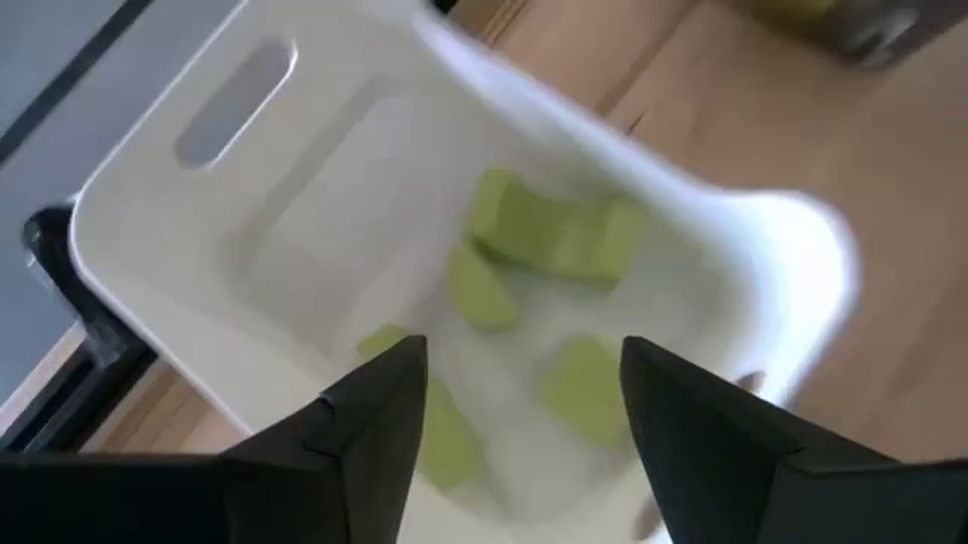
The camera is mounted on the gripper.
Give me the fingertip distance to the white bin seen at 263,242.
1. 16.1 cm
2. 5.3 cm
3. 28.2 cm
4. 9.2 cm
1. 16.1 cm
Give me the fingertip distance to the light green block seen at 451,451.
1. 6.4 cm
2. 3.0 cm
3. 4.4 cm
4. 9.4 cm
4. 9.4 cm
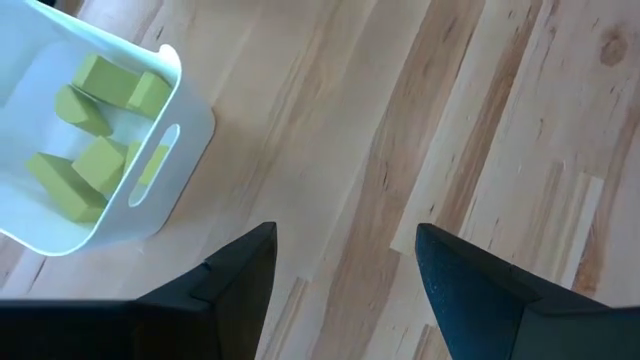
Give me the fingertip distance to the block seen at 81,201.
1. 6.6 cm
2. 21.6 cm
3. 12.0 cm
2. 21.6 cm
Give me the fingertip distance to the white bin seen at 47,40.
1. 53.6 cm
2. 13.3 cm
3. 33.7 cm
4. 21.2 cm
3. 33.7 cm
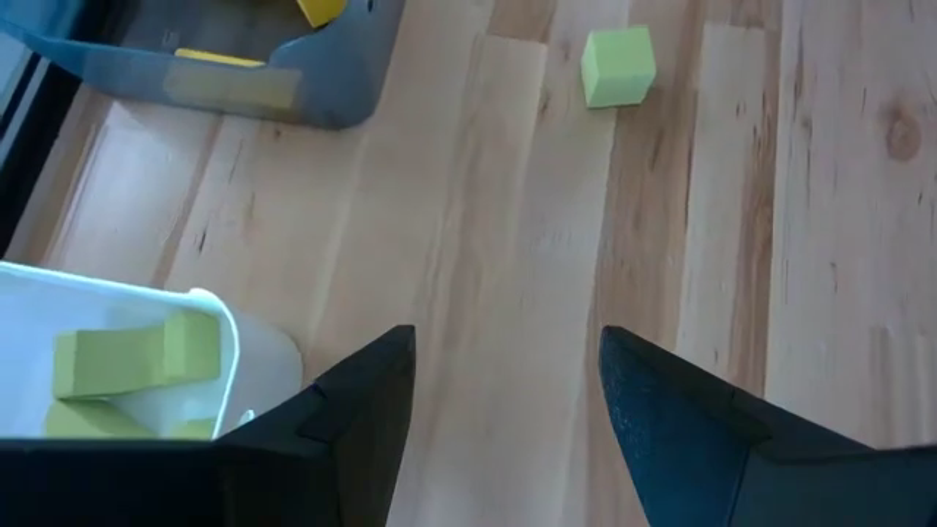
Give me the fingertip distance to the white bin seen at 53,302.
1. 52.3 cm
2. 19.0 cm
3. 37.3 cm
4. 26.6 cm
4. 26.6 cm
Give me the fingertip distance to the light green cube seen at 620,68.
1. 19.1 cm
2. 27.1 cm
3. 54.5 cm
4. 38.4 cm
1. 19.1 cm
